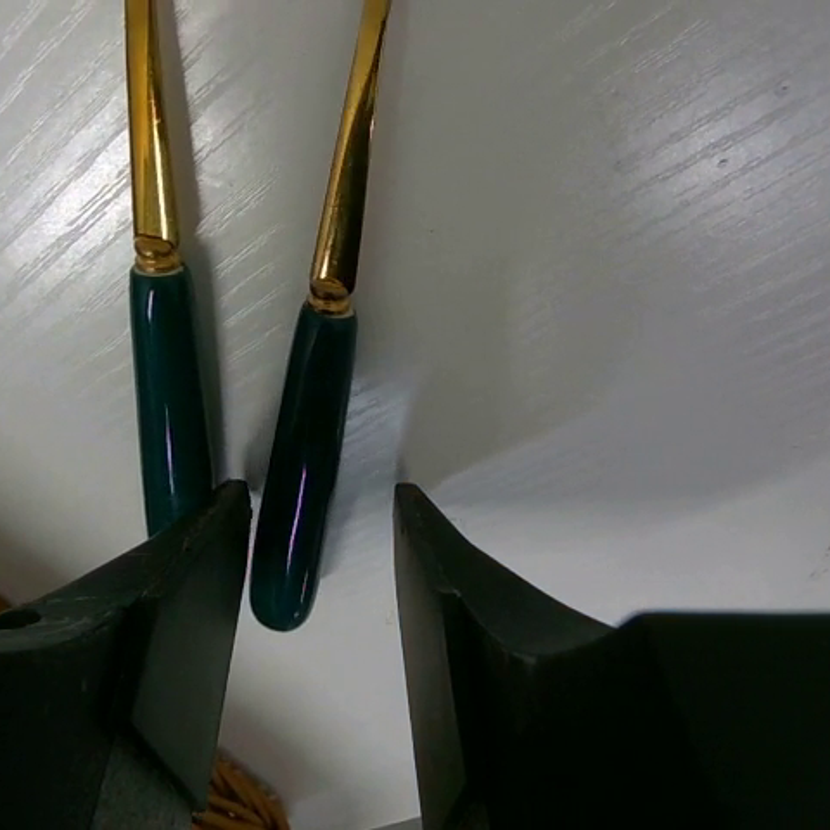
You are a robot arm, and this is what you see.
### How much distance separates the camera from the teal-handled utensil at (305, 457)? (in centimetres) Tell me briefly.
Along the camera's viewing axis, the teal-handled utensil at (305, 457) is 13.2 cm out.

